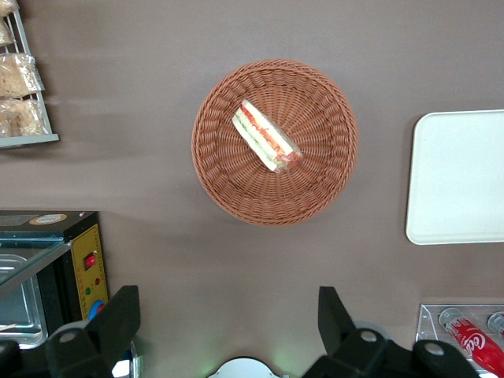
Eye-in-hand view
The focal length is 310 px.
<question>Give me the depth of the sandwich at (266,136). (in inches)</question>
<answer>19.3 inches</answer>
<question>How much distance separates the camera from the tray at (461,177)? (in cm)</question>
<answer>60.1 centimetres</answer>
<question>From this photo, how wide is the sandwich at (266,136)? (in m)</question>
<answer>0.056 metres</answer>
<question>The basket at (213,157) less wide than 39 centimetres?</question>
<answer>Yep</answer>
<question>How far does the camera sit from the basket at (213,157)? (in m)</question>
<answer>0.581 metres</answer>
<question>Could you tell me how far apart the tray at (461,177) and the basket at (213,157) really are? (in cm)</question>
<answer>49.0 centimetres</answer>
